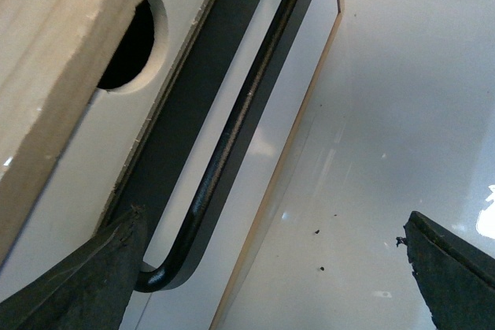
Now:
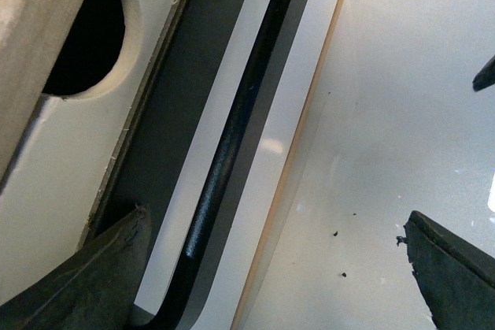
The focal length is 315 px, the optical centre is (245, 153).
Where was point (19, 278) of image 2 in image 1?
[63, 224]
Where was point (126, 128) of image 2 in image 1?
[149, 118]
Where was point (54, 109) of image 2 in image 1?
[101, 98]
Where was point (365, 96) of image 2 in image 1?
[352, 110]
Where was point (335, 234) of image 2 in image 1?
[317, 232]
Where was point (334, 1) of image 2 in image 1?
[331, 23]
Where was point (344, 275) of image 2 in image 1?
[322, 268]
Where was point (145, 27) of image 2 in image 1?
[171, 41]
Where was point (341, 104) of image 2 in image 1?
[330, 116]
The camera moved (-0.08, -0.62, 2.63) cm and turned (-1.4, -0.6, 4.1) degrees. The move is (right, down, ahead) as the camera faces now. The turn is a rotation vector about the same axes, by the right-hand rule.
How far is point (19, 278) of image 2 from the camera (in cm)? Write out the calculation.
In image 1: (63, 224)
Lens distortion: small
Corrected for the turn = (63, 224) rotated by (1.4, 0.6, -4.1) degrees = (74, 228)
Parallax in x = 74 - 19 = 55 px
Pixels from centre = 74 - 245 = -171 px
Depth = (focal length × move right - pixels from centre × move ahead) / parallax = (315 × (-0.08) - (-171) × 2.63) / 55 = (-25.2 - (-449.73)) / 55 = 424.53 / 55 = 7.7 cm
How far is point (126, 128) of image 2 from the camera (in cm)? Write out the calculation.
In image 1: (149, 118)
Lens distortion: small
Corrected for the turn = (149, 118) rotated by (1.4, 0.6, -4.1) degrees = (150, 117)
Parallax in x = 150 - 126 = 24 px
Pixels from centre = 150 - 245 = -95 px
Depth = (focal length × move right - pixels from centre × move ahead) / parallax = (315 × (-0.08) - (-95) × 2.63) / 24 = (-25.2 - (-249.85)) / 24 = 224.65 / 24 = 9.4 cm
